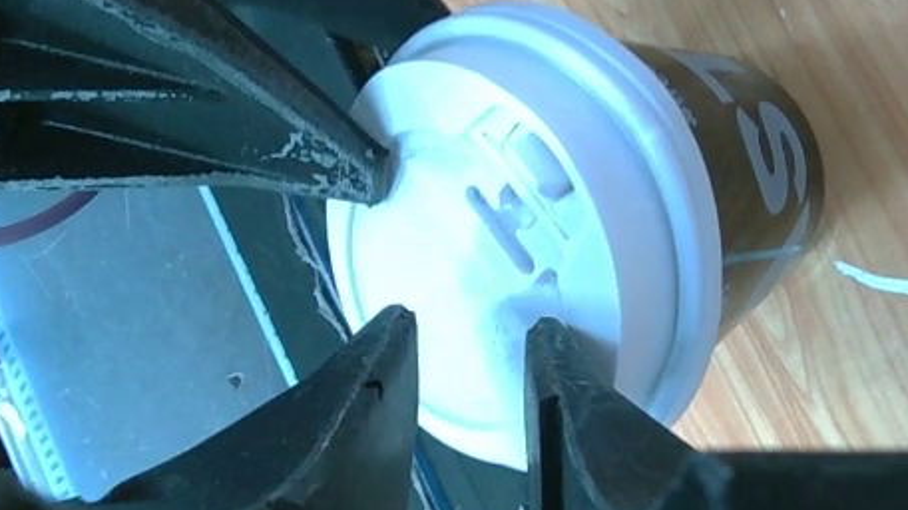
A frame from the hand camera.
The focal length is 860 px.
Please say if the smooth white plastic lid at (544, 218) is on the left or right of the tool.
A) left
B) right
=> B
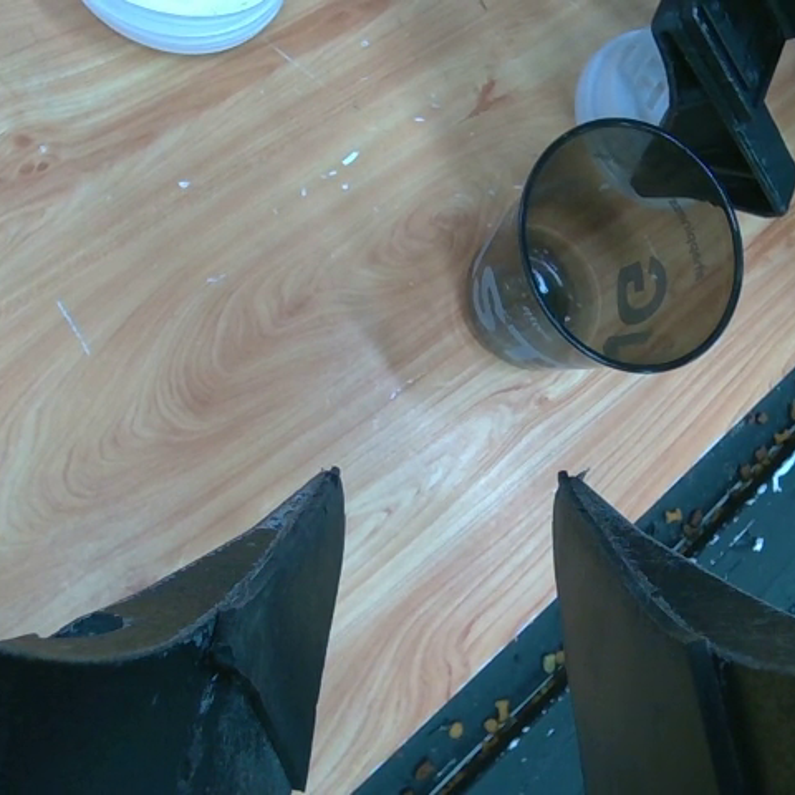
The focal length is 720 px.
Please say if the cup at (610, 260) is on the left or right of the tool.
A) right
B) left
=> A
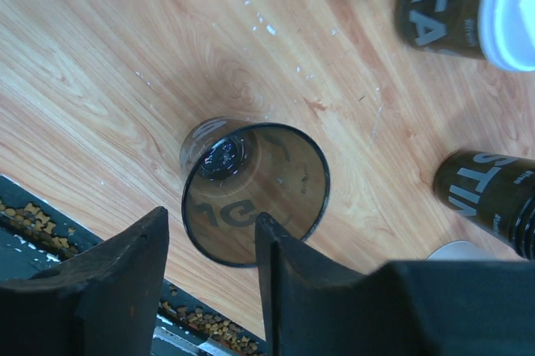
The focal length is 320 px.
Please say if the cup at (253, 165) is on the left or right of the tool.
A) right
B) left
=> A
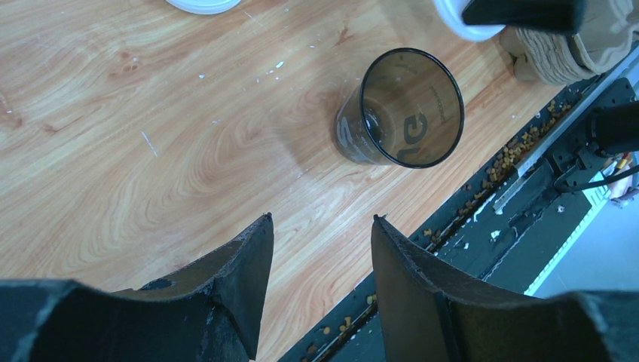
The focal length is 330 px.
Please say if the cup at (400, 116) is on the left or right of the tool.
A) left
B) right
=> B
